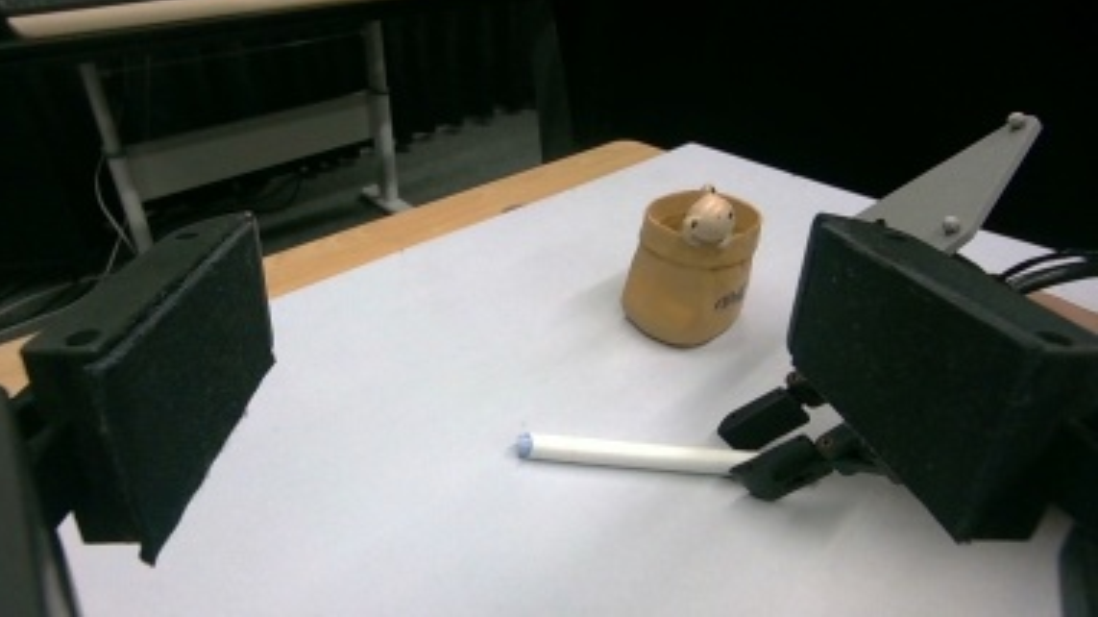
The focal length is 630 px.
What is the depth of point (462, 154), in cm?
253.4
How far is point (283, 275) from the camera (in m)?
0.53
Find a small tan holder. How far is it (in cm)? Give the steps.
Pixel: (684, 292)
Opposite edges: (637, 252), (745, 282)
Span in pixels = √((745 − 637)² + (282 − 252)²) = 112 px
Real span ≈ 7.0 cm
Distance from the camera = focal length × real span / span in pixels = 630 × 7.0 / 112 = 39.4 cm
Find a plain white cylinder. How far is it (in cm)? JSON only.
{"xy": [540, 448], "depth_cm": 32.6}
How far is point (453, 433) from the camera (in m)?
0.35
